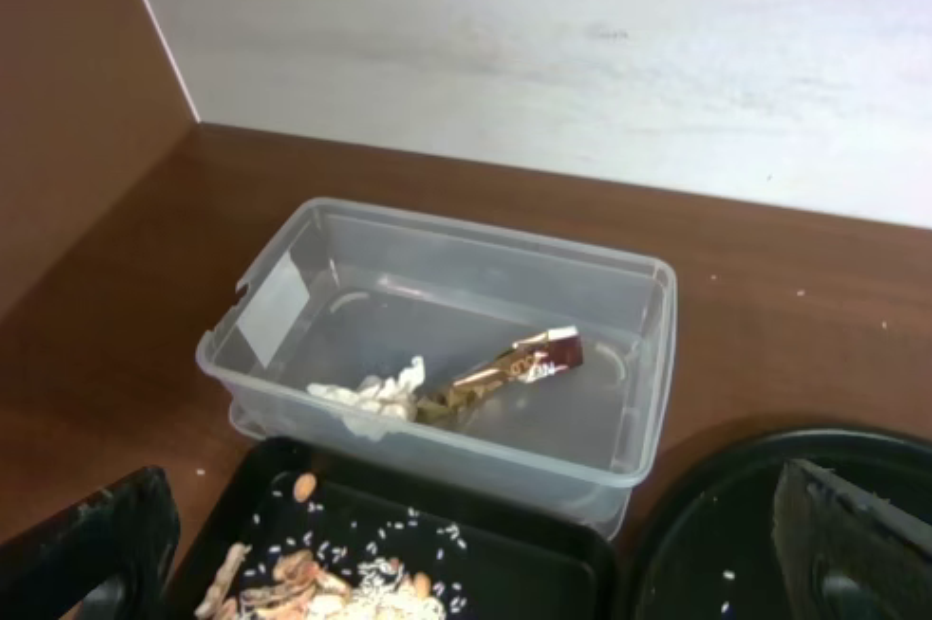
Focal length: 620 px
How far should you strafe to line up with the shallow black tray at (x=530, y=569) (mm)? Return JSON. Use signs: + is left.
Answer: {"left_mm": -35}
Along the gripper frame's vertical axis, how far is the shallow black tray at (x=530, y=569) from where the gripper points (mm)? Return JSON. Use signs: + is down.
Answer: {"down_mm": 289}
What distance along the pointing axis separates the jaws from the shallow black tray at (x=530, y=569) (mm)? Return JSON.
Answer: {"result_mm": 218}
